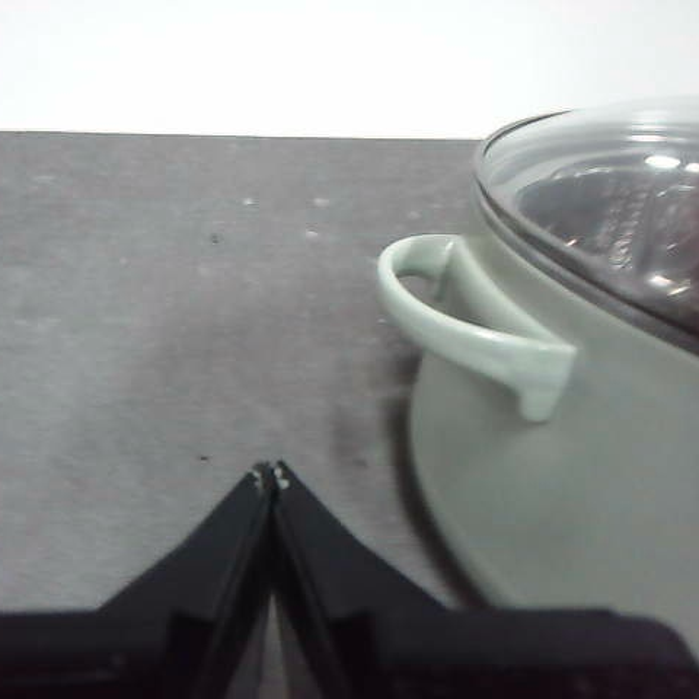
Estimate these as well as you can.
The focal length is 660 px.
Operator: Is the lid leftward or rightward of the gripper? Answer in a sentence.
Robot: For alignment with the lid, the direction of travel is right.
Operator: Quick check: fingertips to the lid, along the approach axis, how far? No need to be exact. Answer in a sentence.
Robot: The remaining forward travel before the fingers are even with the lid is 179 mm.
